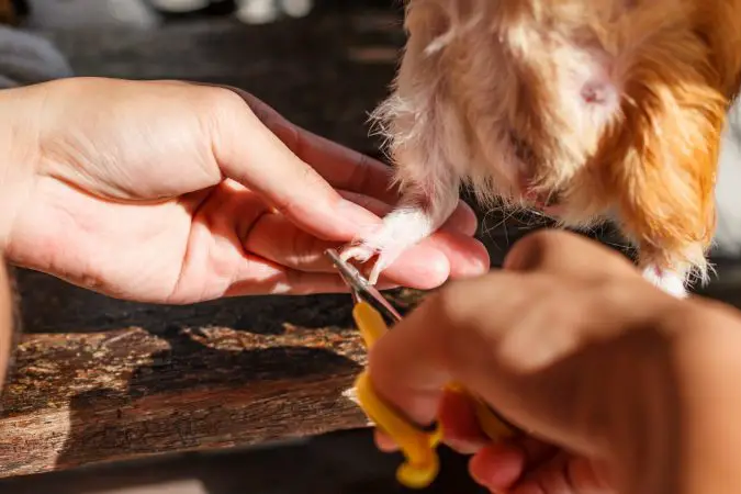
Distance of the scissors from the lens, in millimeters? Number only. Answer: 351
